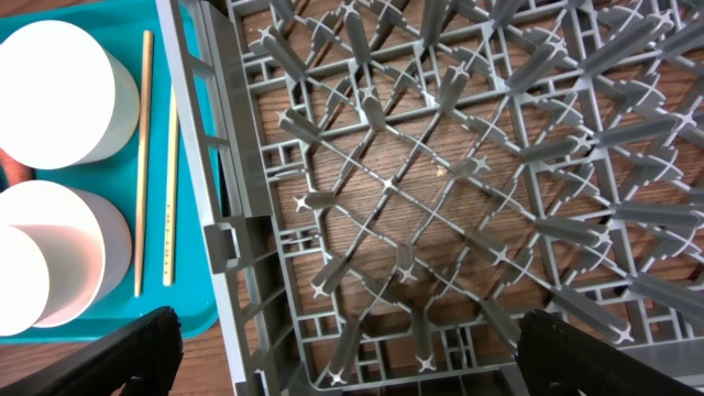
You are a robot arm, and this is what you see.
Operator: What's the distance to point (668, 373) from the camera position? Measure in cm. Digits only.
Robot: 22.3
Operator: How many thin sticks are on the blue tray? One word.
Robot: Two
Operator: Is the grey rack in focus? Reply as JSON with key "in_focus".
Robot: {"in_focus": true}
Operator: What's the distance from my viewpoint to the grey dish rack located at (441, 188)? Measure in cm. Digits only.
Robot: 28.5
Operator: How far from the camera would you say point (136, 231) is? Measure in cm. Digits only.
Robot: 32.0
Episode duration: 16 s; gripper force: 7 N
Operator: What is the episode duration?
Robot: 16 s
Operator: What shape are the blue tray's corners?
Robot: The visible corner of the blue tray is rounded.
